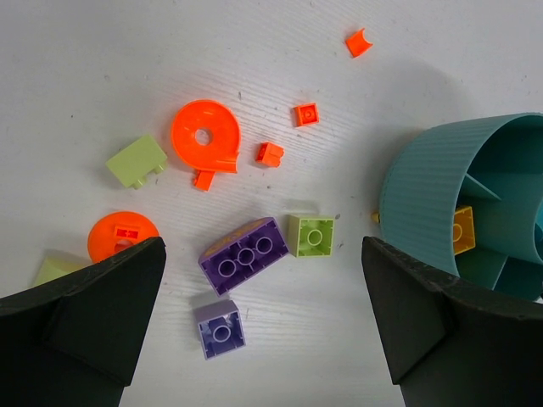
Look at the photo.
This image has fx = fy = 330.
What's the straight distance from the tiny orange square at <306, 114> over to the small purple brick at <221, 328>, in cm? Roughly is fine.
roughly 18 cm
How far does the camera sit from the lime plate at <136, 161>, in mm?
roughly 200 mm
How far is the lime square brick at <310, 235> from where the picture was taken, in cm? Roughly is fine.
roughly 27 cm
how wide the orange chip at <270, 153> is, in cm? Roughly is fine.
roughly 2 cm
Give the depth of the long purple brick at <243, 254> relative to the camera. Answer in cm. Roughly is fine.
roughly 25 cm
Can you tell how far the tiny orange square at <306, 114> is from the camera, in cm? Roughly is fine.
roughly 26 cm
